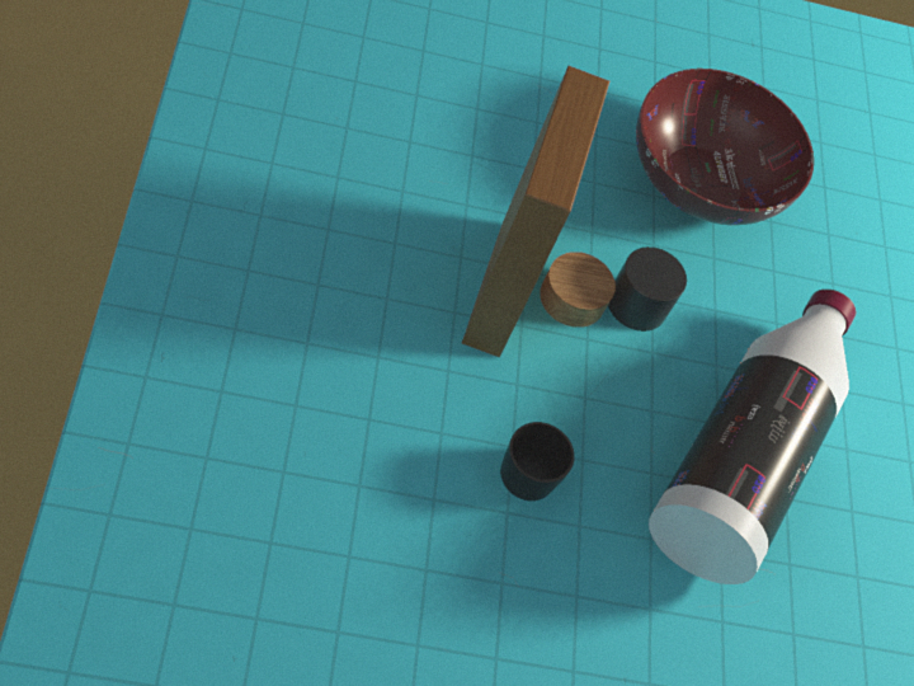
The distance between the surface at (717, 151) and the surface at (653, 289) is 16.9 cm.
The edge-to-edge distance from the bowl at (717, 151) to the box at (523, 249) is 7.5 cm.
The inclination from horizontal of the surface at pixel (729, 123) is 45°.
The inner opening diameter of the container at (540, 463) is 3.5 cm.
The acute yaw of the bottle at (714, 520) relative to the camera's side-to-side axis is 58°.
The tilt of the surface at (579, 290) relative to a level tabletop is 0°.
